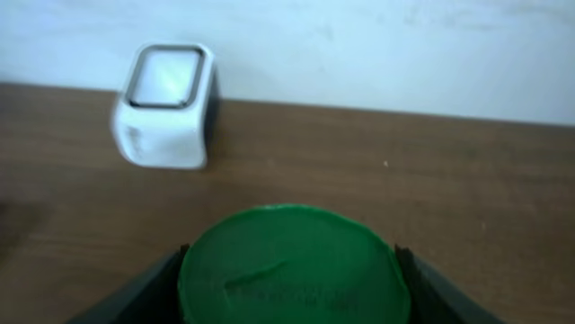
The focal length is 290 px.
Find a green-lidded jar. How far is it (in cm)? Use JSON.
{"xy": [288, 265], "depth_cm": 8.1}
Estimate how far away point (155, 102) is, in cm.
29.5
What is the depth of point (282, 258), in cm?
8.2
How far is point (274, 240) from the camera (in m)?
0.09
